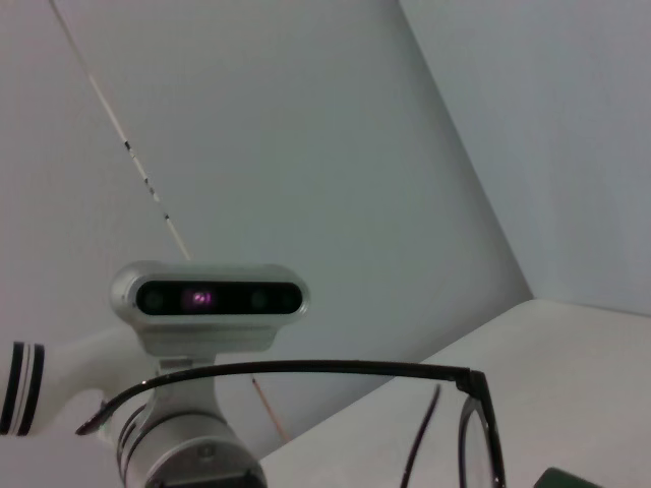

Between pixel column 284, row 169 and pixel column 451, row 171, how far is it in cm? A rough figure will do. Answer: About 23 cm.
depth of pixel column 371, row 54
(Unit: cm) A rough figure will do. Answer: About 80 cm.
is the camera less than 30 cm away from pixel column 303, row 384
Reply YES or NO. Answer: NO.
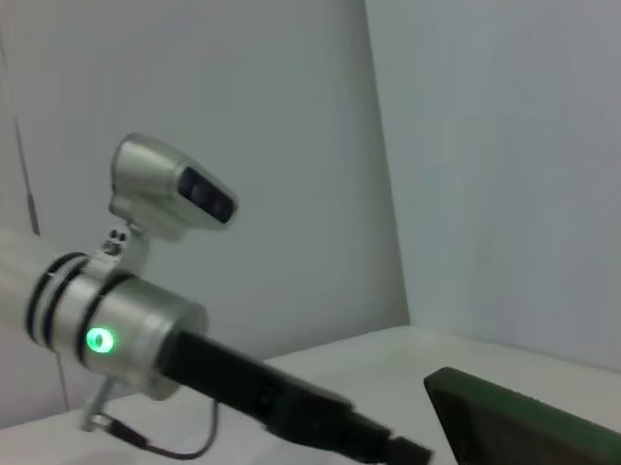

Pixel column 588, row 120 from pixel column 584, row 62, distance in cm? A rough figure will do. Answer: About 5 cm.
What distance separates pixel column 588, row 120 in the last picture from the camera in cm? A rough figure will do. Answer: About 69 cm.
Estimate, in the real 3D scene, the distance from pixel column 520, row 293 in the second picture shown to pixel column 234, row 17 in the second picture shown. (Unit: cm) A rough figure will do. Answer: About 40 cm.
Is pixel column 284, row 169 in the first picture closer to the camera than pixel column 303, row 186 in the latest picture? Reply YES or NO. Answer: YES.
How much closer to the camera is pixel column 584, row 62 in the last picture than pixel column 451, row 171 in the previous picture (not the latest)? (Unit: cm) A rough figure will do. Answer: 15 cm.
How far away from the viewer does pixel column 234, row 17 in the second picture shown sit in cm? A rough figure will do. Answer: About 90 cm.
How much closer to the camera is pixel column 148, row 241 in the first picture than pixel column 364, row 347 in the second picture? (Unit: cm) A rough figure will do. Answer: 16 cm.
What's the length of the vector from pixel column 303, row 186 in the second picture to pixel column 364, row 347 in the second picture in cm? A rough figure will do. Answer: About 19 cm.
